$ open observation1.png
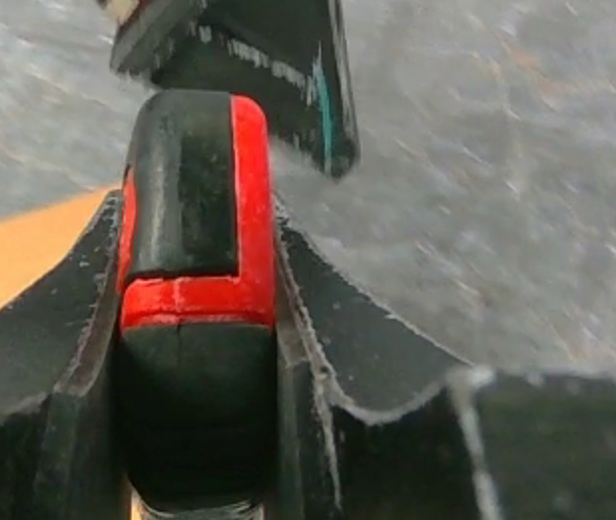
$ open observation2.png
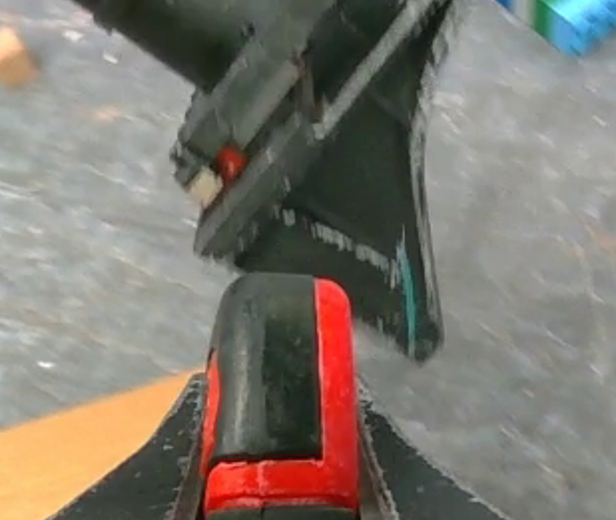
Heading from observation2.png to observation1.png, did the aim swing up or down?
Down.

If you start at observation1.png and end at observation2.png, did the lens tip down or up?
Up.

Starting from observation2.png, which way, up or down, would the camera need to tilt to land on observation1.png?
Down.

